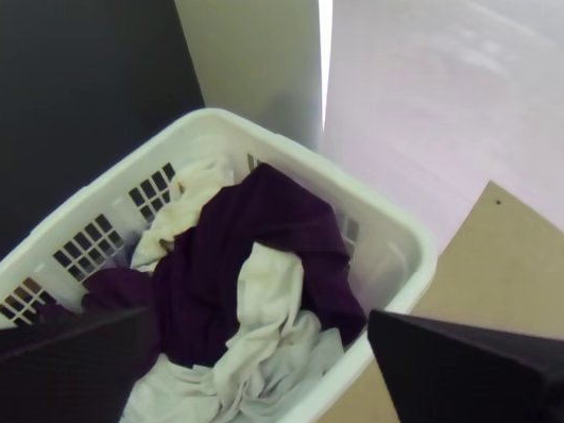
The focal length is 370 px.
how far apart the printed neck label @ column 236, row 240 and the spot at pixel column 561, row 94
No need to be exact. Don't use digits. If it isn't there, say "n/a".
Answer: n/a
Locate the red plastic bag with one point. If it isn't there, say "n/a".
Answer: n/a
